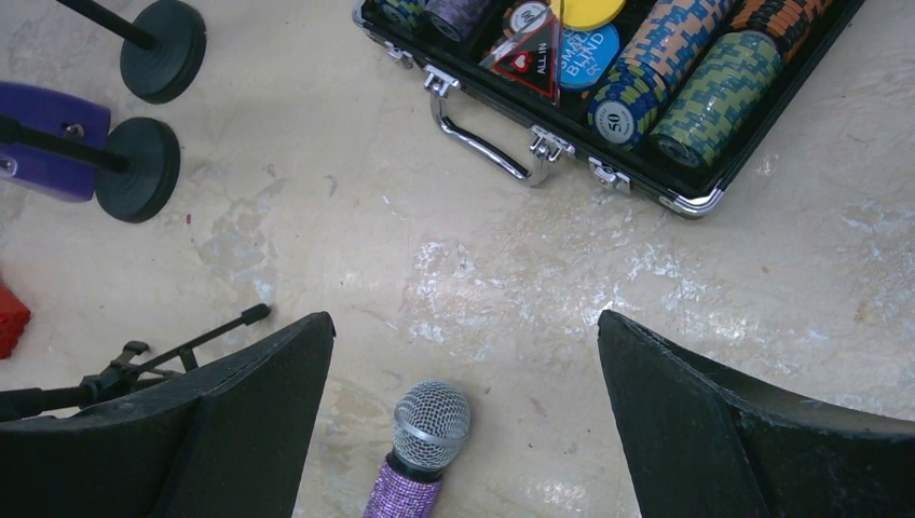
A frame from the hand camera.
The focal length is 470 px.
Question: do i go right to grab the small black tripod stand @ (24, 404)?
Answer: No

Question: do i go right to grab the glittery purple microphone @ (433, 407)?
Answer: No

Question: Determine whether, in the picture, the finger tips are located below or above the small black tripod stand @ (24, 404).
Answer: In the picture, the finger tips are above the small black tripod stand @ (24, 404).

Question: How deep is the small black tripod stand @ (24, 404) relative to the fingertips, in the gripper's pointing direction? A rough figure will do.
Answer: Something like 5 centimetres.

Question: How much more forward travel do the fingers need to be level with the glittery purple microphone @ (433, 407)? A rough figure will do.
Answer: Approx. 5 centimetres.

